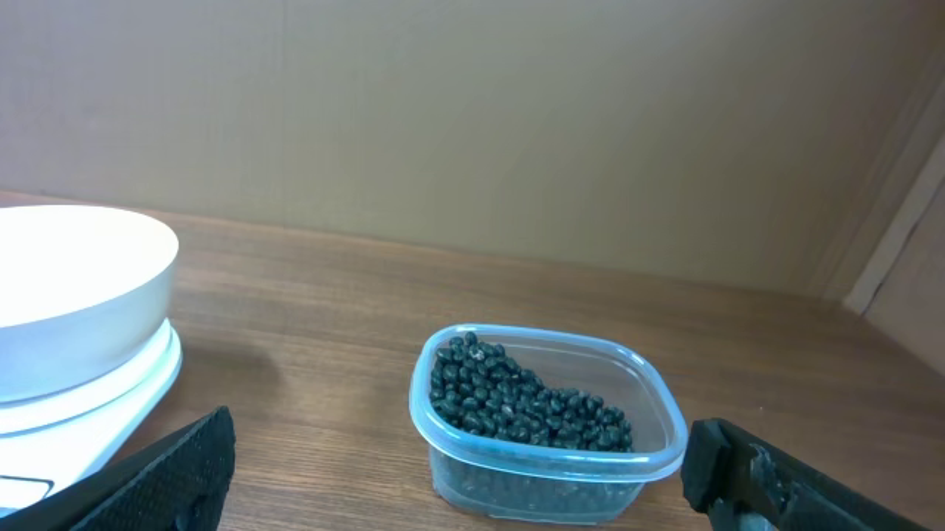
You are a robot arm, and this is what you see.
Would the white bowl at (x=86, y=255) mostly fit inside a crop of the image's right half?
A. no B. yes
A
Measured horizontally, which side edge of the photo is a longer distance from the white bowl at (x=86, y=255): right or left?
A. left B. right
B
